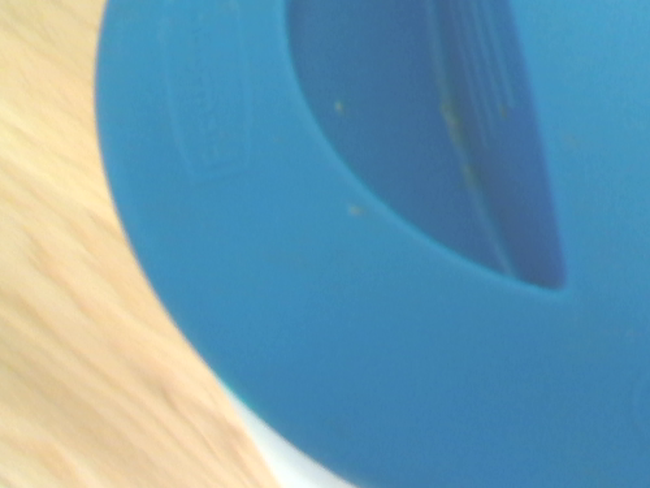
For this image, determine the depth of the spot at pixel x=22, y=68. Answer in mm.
about 414 mm
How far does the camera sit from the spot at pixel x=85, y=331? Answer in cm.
about 42.2 cm
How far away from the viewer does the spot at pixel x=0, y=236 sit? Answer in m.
about 0.421 m
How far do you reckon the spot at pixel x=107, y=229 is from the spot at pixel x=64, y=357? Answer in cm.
about 7.0 cm
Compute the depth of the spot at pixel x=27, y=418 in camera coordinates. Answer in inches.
about 16.7 in
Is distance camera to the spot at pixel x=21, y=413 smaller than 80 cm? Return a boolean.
true
